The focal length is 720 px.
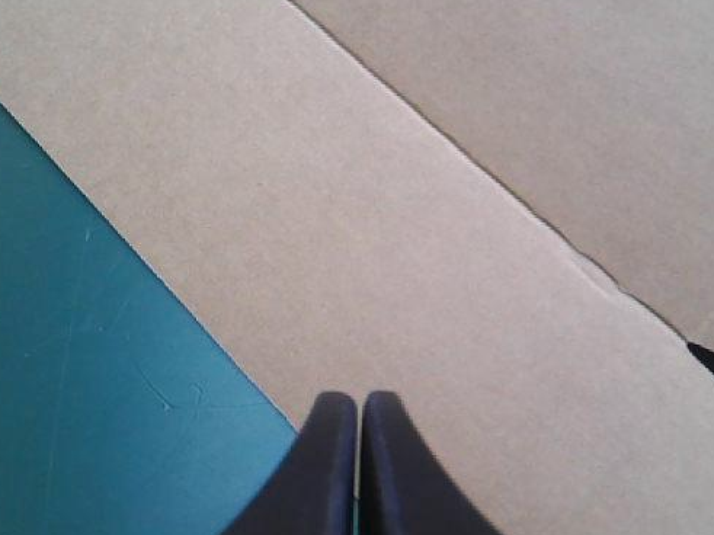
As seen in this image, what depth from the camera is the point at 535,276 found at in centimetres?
23.0

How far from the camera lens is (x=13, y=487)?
21.2 centimetres

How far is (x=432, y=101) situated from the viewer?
24.8 cm

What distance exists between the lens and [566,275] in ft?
0.753

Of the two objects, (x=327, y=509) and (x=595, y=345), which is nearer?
(x=327, y=509)

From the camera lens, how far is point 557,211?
0.769 ft

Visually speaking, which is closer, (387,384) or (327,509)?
(327,509)

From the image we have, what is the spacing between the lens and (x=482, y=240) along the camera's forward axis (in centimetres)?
23.4

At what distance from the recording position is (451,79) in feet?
0.822

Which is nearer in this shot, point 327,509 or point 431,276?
point 327,509

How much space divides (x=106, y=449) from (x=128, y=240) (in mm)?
66

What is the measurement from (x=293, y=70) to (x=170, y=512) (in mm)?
152

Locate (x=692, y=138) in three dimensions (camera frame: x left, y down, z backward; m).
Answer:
(-0.111, -0.043, -0.241)

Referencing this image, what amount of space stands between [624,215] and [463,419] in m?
0.084

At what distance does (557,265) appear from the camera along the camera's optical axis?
231 mm

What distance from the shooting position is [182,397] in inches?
8.67

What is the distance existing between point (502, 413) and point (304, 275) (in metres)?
0.074

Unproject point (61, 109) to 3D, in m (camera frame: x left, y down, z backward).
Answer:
(0.103, -0.055, -0.251)

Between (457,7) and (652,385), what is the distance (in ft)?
0.479

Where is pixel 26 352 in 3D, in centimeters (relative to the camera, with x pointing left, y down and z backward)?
(10.3, 2.6, -22.5)

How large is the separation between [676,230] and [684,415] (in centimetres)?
5.8
